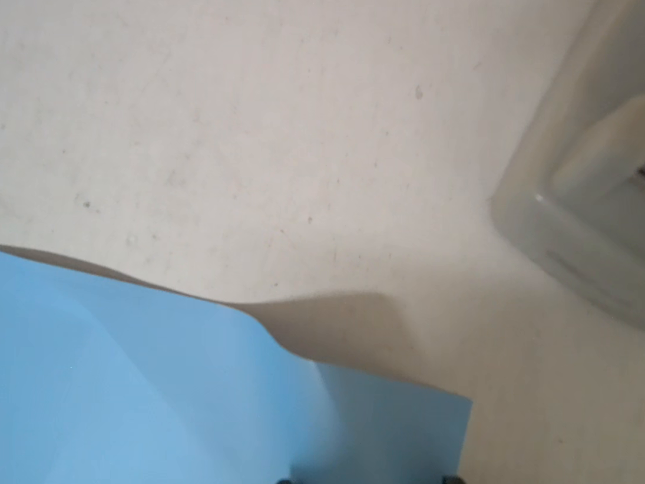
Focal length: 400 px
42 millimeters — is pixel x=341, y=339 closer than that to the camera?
No
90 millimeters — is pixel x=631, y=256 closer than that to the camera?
Yes
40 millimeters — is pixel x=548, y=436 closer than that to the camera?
No
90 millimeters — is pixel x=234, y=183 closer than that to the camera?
No
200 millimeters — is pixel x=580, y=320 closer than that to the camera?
Yes
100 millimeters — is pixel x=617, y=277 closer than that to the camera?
Yes
